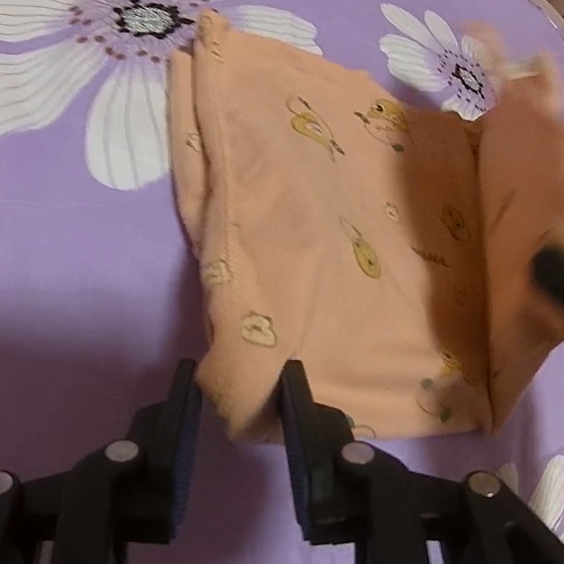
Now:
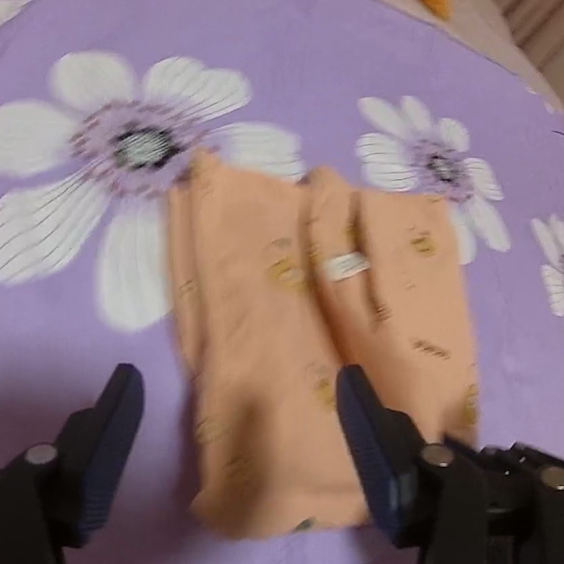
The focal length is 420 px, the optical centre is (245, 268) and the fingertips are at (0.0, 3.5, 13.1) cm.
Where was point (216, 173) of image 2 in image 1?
[227, 36]
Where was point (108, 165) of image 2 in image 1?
[106, 31]
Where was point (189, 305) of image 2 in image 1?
[192, 159]
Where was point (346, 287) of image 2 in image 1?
[374, 153]
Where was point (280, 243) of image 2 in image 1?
[299, 109]
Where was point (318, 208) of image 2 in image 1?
[342, 78]
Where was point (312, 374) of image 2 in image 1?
[339, 235]
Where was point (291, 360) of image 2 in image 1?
[314, 218]
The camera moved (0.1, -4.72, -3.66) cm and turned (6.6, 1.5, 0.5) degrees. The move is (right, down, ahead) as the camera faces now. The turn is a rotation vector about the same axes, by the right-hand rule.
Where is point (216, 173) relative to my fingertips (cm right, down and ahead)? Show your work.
Same point in image 1: (227, 36)
Lens distortion: too large to triangulate
Estimated depth ≈ 28.3 cm
Right of the camera ≈ -2.0 cm
Down from the camera ≈ -6.6 cm
Offset = (right, down, depth) - fingertips = (-2.0, -6.6, 28.3) - (0.0, 3.5, 13.1) = (-2.0, -10.1, 15.2) cm
Between the fingers? no
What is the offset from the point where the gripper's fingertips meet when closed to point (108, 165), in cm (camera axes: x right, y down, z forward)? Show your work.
Same point in image 1: (106, 31)
Lens distortion: too large to triangulate
Estimated depth ≈ 26.1 cm
Right of the camera ≈ -9.1 cm
Down from the camera ≈ -6.9 cm
Offset = (right, down, depth) - fingertips = (-9.1, -6.9, 26.1) - (0.0, 3.5, 13.1) = (-9.1, -10.4, 13.0) cm
Between the fingers? no
